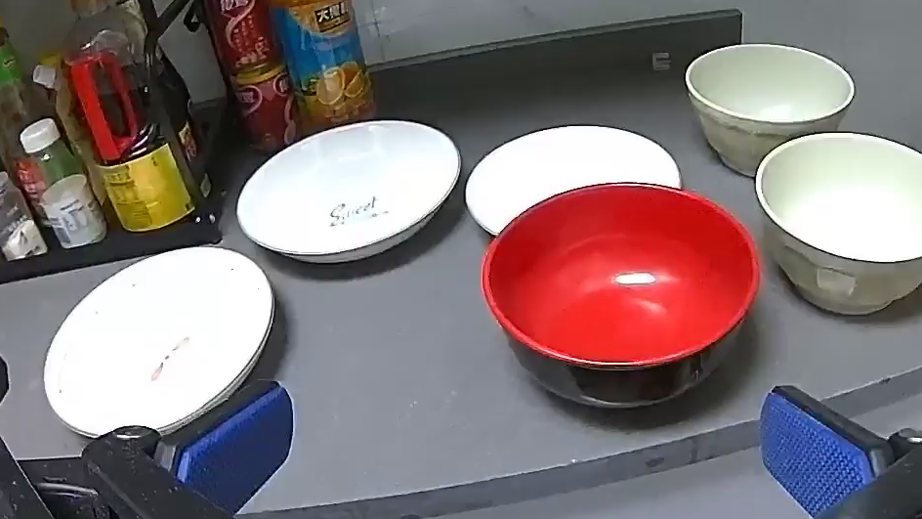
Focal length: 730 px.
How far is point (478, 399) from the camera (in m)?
0.453
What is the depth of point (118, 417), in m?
0.449
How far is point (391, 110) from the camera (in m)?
0.783
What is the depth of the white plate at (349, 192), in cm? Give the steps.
Actual size ≈ 19.8 cm
Edge pixels: (239, 222), (459, 162)
Size in pixels = √((459 - 239)² + (222 - 162)²) = 228 px
Distance from the camera = focal length · actual size / size in pixels = 730 · 19.8 / 228 = 63.4 cm
